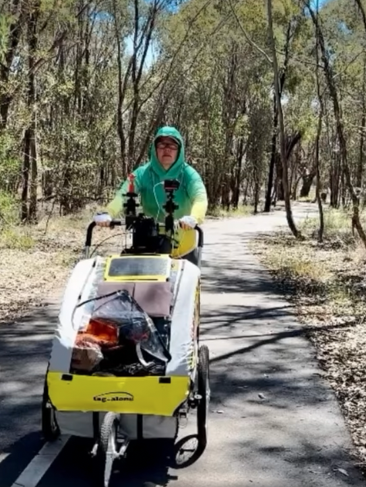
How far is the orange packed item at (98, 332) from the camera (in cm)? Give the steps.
Edge pixels: (80, 330), (118, 343)
Actual size ≈ 23.6 cm
Size in pixels = √((118 − 80)² + (343 − 330)²) = 40 px
Focal length ≈ 640 px
Depth = focal length × actual size ÷ size in pixels = 640 × 23.6 ÷ 40 = 377.6 cm
